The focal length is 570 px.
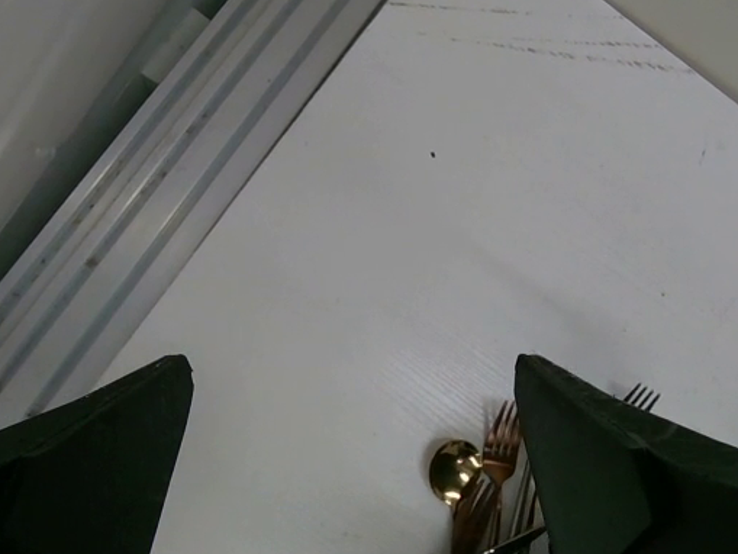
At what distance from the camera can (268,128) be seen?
44.0 centimetres

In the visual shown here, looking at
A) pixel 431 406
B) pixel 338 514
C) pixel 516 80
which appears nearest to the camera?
pixel 338 514

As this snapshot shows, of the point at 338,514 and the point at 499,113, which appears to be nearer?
the point at 338,514

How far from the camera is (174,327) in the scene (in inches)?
15.43

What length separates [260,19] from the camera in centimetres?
46.7

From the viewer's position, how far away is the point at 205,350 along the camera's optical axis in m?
0.392

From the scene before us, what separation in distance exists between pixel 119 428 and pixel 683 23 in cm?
54.3

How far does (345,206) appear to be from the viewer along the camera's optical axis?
1.409ft

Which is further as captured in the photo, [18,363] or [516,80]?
[516,80]

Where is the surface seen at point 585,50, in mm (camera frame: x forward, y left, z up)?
(492, -185, 194)

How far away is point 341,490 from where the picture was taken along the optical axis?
390 mm

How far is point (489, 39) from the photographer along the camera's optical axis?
0.478m

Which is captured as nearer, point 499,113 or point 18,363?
point 18,363

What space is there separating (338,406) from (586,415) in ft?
1.041

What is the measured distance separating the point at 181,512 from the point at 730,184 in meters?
0.515

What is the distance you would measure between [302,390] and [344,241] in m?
0.113

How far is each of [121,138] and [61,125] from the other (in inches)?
1.65

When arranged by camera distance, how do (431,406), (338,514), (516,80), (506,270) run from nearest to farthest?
(338,514) → (431,406) → (506,270) → (516,80)

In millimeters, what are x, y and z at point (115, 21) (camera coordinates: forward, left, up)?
(419, 185, 186)

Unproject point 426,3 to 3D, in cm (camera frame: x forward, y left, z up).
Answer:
(47.4, -4.8, 22.3)

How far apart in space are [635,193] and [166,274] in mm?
381

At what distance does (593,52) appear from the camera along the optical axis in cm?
49.3

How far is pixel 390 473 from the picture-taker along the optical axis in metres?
0.398
